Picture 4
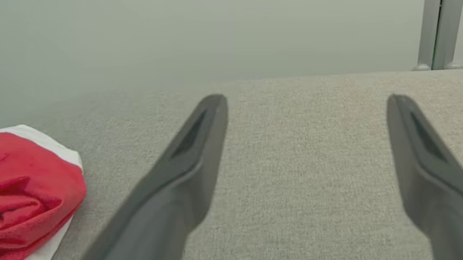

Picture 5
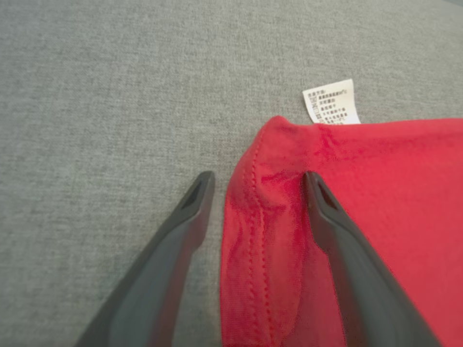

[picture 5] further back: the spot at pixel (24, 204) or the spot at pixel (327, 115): spot at pixel (327, 115)
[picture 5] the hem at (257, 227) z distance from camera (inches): 3.7
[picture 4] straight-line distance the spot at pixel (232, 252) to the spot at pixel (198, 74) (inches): 22.5
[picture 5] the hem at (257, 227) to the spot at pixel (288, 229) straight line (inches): 0.5
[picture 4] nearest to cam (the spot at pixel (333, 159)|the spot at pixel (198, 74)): spot at pixel (333, 159)
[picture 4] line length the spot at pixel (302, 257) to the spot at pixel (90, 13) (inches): 25.8
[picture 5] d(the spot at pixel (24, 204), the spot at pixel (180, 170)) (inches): 2.3
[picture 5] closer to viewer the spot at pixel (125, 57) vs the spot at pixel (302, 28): spot at pixel (125, 57)
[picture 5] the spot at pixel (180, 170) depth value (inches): 3.9
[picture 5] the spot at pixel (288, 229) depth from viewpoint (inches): 3.8
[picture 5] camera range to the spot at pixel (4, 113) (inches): 3.9
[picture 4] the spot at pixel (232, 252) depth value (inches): 10.7
